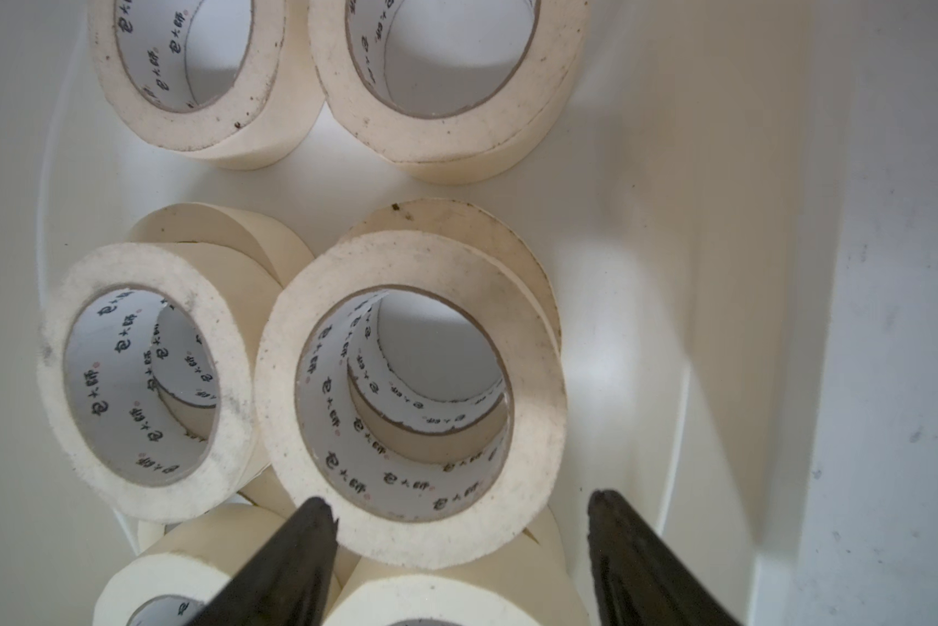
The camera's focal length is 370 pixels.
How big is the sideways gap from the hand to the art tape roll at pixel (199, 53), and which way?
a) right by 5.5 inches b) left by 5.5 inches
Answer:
b
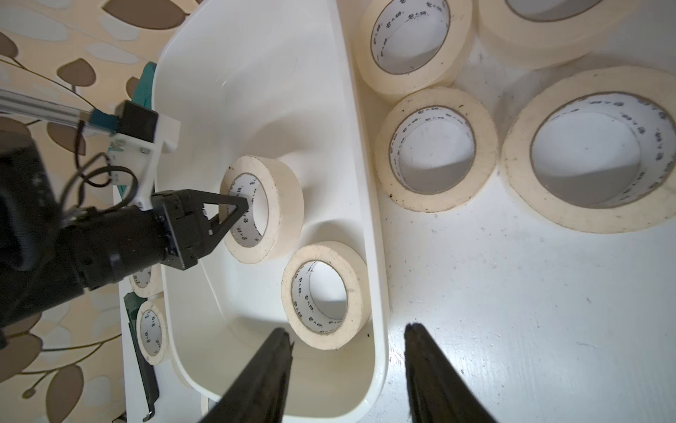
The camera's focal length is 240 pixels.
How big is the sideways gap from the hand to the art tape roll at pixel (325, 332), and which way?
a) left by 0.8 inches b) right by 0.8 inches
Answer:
a
